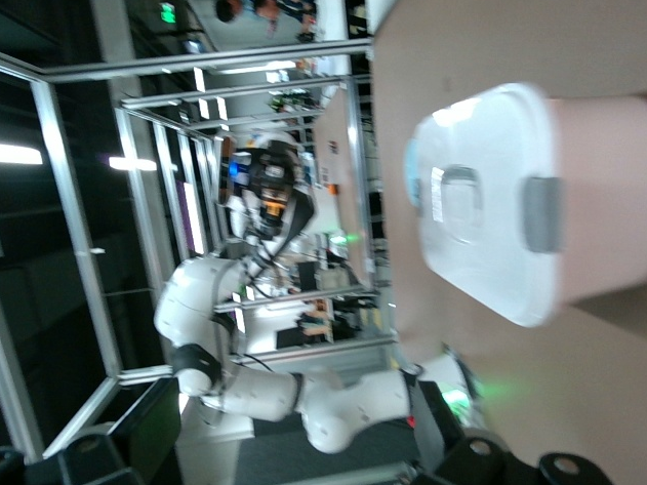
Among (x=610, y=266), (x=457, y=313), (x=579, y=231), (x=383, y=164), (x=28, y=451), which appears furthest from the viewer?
(x=383, y=164)

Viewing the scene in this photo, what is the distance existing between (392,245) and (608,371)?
106.0 cm

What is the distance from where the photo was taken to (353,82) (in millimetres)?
2185

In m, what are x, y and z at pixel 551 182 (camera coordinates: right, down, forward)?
(0.196, -0.052, 0.337)

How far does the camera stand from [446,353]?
3.498 ft

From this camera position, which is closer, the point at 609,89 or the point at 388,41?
the point at 609,89

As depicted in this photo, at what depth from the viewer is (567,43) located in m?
0.490

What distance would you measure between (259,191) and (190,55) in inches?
41.48

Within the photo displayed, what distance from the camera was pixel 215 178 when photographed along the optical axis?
2.055 feet

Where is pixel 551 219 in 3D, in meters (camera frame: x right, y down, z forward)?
(0.199, -0.020, 0.343)

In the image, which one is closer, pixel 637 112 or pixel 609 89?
pixel 637 112

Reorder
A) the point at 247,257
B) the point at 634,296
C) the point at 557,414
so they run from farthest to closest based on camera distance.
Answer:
the point at 247,257 → the point at 557,414 → the point at 634,296

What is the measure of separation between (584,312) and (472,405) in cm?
48.3

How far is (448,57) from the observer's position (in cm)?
83.3

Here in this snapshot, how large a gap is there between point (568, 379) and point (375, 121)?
3.934 feet

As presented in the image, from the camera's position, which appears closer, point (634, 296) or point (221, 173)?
point (634, 296)

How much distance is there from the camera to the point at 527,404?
0.687 m

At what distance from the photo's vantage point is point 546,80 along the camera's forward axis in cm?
53.7

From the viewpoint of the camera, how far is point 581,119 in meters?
0.349

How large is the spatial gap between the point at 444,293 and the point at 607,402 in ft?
1.783

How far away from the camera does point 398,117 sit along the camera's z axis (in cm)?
124.6

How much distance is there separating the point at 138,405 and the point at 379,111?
147.6cm

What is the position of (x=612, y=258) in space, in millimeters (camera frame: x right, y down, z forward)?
(280, 16, 378)
